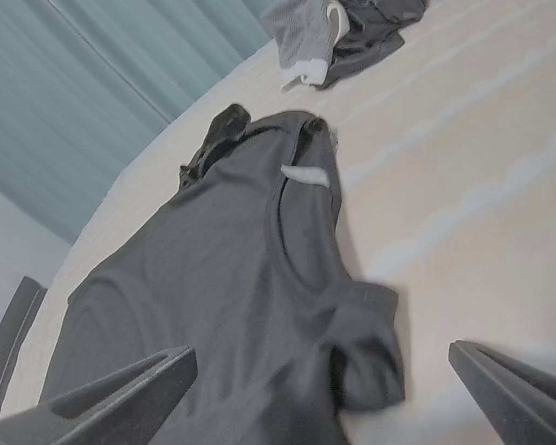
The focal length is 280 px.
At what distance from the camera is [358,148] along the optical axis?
20.8cm

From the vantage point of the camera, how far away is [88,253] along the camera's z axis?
28.64 inches

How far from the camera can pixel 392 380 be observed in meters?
0.10

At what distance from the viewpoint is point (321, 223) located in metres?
0.18

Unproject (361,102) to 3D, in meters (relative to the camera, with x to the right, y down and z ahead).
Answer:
(0.079, -0.116, 0.249)

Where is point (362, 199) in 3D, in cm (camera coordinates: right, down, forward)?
(5.4, -1.4, 17.4)

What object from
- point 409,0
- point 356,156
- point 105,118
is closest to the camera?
point 356,156

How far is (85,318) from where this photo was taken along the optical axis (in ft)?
1.30

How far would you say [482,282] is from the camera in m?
0.10

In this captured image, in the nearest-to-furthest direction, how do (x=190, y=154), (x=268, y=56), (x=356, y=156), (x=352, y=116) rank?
(x=356, y=156)
(x=352, y=116)
(x=190, y=154)
(x=268, y=56)

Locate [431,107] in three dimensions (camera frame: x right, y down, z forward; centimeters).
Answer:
(11.3, -8.6, 18.1)

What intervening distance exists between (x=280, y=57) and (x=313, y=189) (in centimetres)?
32.6

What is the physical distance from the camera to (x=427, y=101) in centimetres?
18.7

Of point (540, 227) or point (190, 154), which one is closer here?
point (540, 227)

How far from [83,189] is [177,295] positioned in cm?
227.1

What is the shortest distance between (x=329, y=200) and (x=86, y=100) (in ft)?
6.51

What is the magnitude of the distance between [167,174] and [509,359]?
24.80 inches

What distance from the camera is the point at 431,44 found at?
0.772 feet

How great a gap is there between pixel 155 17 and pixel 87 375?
1.67 meters

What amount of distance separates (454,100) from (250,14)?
1542 mm

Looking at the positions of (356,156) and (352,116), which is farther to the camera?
(352,116)

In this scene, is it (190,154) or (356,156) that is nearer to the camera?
(356,156)

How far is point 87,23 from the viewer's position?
4.002ft
